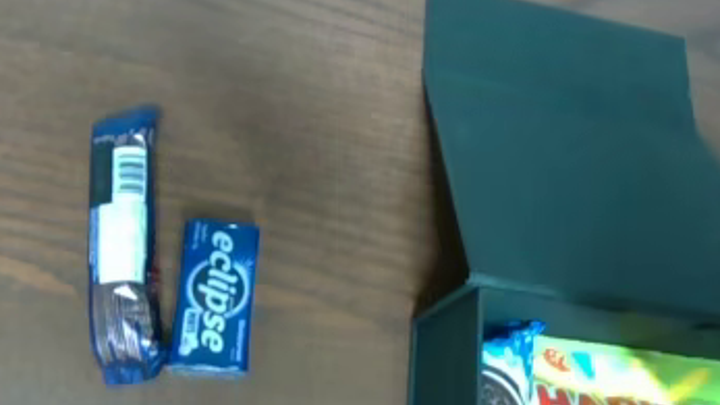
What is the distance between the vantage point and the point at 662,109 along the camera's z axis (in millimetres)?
484

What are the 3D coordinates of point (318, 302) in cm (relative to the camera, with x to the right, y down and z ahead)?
(-2.3, 5.5, 36.9)

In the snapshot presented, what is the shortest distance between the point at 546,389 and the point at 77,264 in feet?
0.850

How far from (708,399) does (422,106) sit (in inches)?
9.28

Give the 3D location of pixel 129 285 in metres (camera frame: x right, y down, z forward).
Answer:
(-0.111, 0.040, 0.317)

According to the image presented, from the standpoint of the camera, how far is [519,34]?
0.478 metres

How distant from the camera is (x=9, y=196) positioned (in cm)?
34.3

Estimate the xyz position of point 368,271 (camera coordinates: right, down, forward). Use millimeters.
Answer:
(4, 39, 383)

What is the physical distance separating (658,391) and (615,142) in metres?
0.151

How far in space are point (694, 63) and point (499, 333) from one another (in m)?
0.295

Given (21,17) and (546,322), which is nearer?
(546,322)

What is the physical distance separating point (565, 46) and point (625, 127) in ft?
0.245

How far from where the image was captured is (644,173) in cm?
41.3

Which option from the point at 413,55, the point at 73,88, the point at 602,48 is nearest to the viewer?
the point at 73,88

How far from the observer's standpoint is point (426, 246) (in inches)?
15.72

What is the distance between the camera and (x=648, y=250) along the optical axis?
356 mm

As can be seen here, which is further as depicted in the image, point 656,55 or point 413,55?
point 656,55

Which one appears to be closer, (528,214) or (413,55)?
(528,214)

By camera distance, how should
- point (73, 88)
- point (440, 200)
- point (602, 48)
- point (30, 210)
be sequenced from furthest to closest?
point (602, 48) > point (440, 200) > point (73, 88) > point (30, 210)

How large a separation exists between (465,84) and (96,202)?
0.240 meters

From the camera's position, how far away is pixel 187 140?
15.06 inches

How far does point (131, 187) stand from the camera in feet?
1.098

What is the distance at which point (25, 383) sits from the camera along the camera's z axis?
31.3 cm
